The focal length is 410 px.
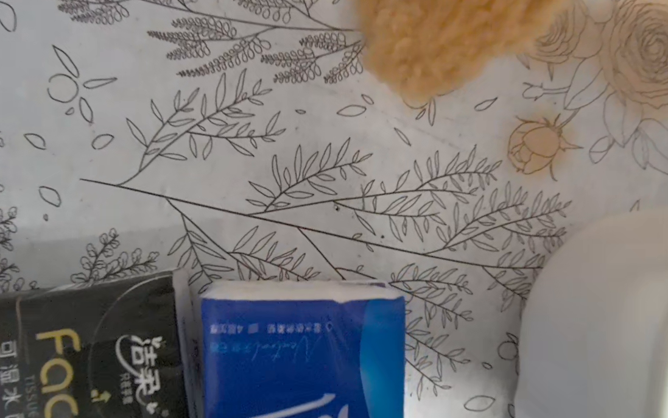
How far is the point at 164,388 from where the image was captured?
99 mm

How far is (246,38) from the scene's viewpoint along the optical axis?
12.8cm

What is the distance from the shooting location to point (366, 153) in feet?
0.436

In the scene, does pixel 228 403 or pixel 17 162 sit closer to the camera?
pixel 228 403

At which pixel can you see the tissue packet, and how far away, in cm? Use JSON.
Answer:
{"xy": [299, 410], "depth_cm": 9.8}

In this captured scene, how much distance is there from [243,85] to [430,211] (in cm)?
7.0

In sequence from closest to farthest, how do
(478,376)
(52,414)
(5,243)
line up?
(52,414)
(5,243)
(478,376)

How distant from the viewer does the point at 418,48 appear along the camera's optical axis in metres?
0.110

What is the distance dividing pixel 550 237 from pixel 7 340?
0.159 metres

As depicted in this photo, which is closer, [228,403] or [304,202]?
[228,403]

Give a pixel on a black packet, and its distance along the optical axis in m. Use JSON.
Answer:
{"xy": [40, 399], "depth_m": 0.093}

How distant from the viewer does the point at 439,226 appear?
0.136 meters

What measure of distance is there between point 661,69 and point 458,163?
0.271 ft

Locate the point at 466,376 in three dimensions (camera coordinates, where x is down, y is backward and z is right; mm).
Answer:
(52, -136, 44)

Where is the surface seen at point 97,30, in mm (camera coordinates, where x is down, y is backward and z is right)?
(-49, -121, -70)

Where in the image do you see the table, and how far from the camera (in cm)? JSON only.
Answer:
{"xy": [236, 139], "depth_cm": 12.6}

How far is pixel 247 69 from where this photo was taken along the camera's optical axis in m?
0.127

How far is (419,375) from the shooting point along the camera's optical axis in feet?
0.439

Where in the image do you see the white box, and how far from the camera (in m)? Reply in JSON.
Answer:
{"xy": [615, 297], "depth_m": 0.092}

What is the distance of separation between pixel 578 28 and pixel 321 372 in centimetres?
13.7

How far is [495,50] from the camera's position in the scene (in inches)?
4.37
